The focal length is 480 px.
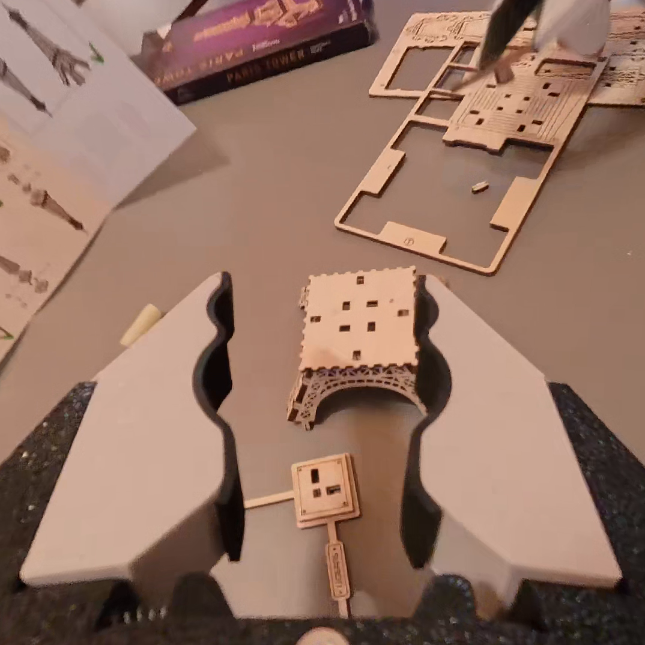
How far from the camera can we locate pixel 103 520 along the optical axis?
68 mm

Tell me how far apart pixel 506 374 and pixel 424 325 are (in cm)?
3.1

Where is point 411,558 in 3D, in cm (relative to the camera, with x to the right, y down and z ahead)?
(1.5, 3.9, 7.9)

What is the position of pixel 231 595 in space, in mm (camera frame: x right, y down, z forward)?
(-35, 103, 182)

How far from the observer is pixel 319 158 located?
301mm

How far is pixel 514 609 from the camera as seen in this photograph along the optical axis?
0.209 feet

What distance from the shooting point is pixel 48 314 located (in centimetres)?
29.0

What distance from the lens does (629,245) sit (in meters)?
0.216

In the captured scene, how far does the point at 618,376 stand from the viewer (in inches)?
7.42

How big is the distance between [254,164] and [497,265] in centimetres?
17.2

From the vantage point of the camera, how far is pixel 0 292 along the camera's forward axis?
280mm

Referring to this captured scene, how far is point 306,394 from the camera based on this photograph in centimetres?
20.1

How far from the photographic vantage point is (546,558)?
0.207 ft

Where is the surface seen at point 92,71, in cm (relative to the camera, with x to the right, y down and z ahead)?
(-12.8, -13.9, 27.1)
